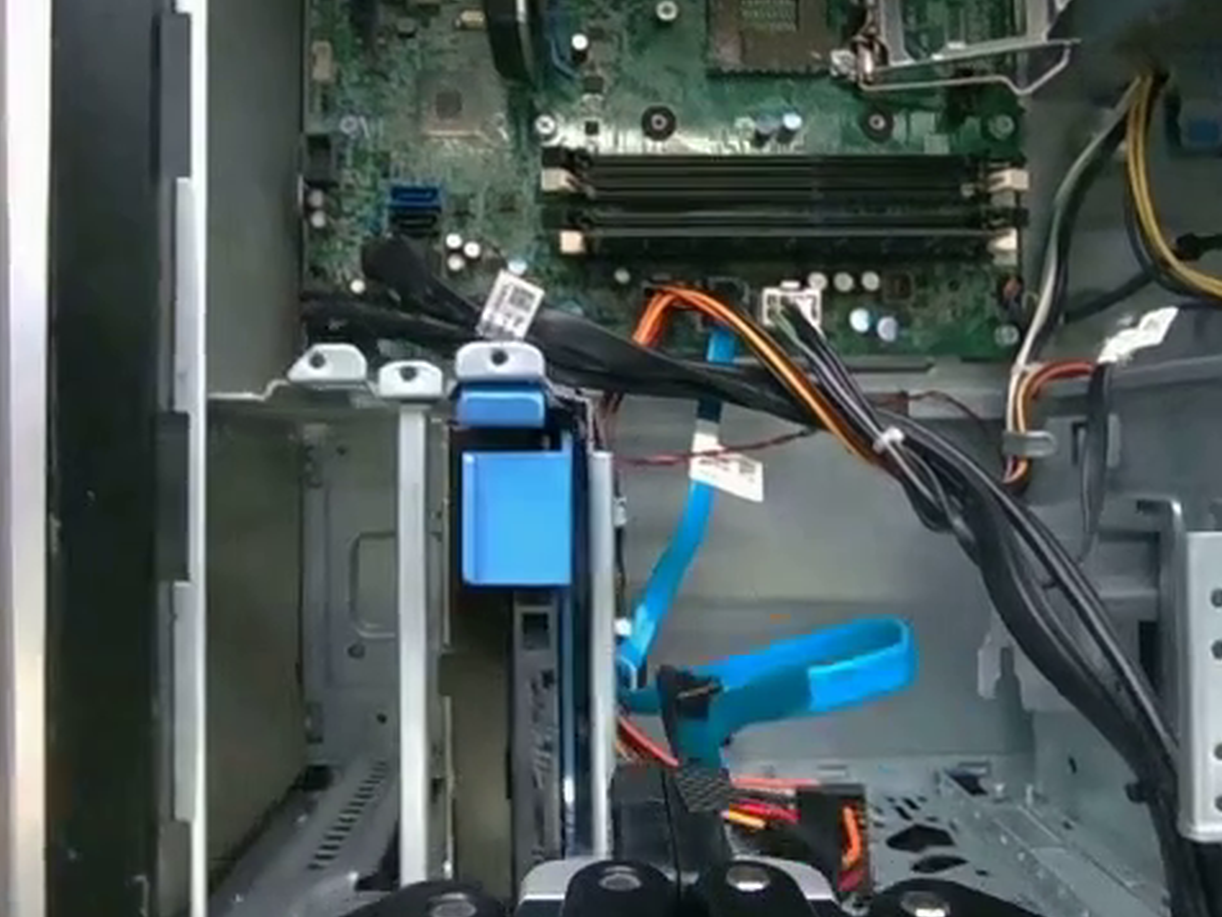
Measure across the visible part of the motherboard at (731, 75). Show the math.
Actual size ~ 23.9 cm
Endpoints: (306, 75), (1030, 75)
Apparent size = 1030 - 306 = 724 px
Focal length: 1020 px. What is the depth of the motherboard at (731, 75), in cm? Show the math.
Depth = focal length * actual size / apparent size = 1020 * 23.9 / 724 = 33.7 cm
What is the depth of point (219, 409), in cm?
20.3
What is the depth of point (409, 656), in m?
0.203
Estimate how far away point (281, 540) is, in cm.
32.8
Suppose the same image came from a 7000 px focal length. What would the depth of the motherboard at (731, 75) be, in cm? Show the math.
Depth = focal length * actual size / apparent size = 7000 * 23.9 / 724 = 231.1 cm
